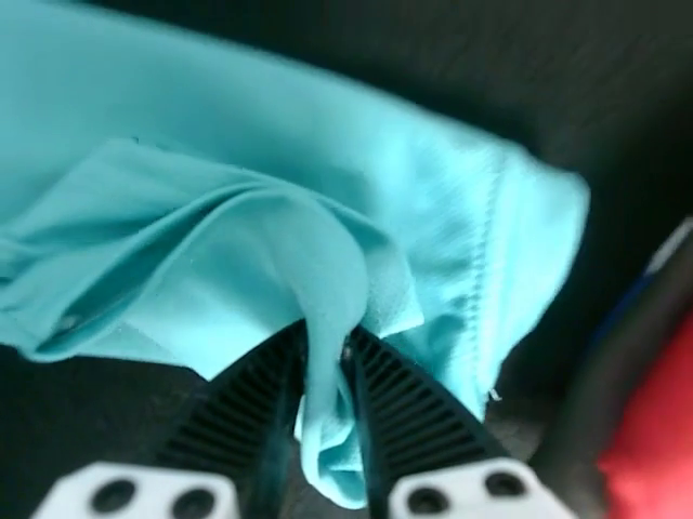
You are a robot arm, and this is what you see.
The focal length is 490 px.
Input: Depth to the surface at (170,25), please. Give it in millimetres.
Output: 150
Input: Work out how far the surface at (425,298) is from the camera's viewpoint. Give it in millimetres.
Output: 158
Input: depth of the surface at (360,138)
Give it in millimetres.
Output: 151
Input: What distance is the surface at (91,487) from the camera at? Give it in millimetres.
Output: 73
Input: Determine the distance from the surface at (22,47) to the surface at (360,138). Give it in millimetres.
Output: 102
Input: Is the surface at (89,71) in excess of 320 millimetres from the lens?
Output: no
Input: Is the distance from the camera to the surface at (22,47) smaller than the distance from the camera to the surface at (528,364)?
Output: yes
